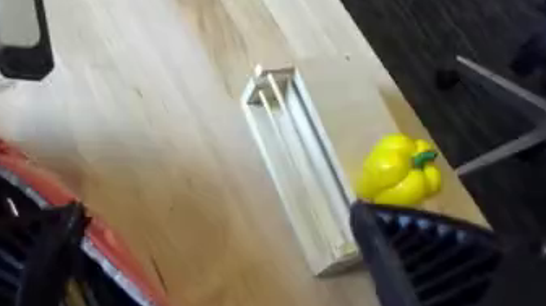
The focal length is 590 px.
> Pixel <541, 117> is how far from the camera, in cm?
166.3
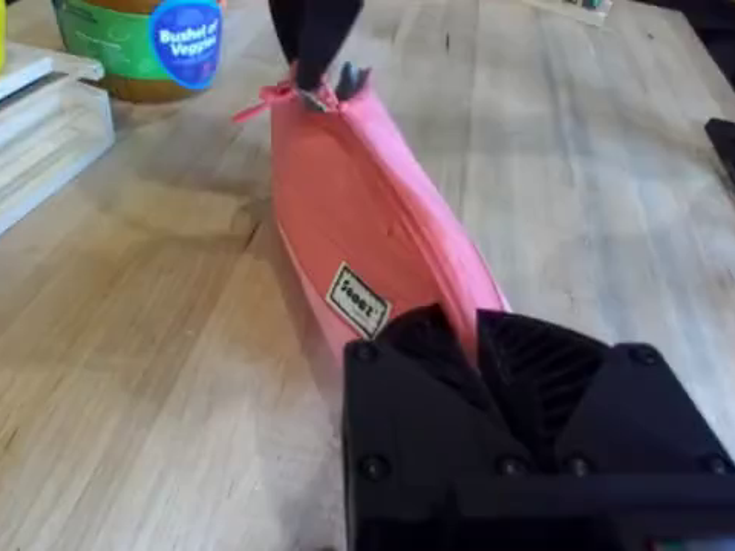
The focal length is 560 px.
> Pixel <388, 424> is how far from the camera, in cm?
12.4
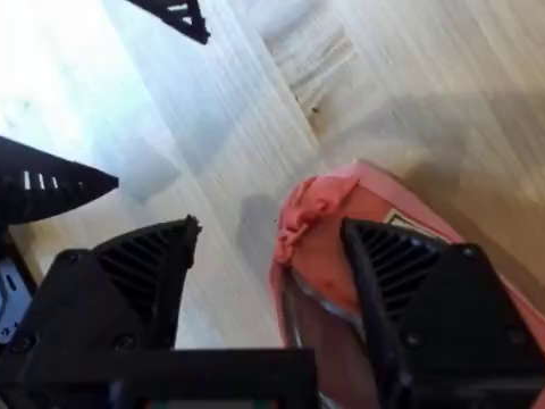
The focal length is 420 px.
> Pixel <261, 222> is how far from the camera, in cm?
28.6
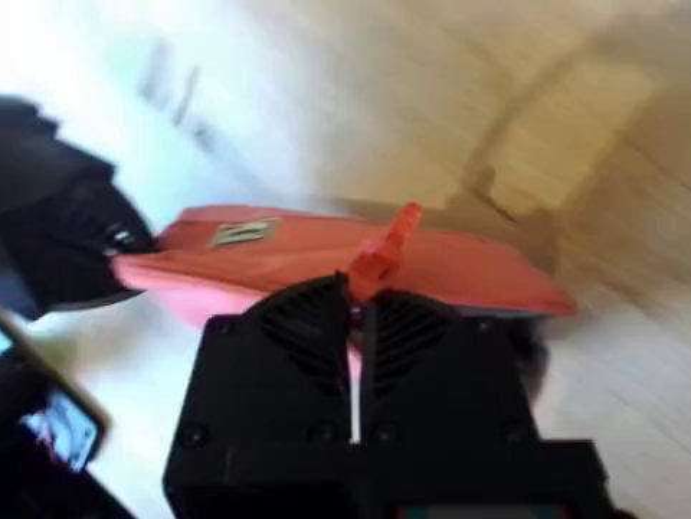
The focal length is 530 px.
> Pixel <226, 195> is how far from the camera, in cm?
37.2
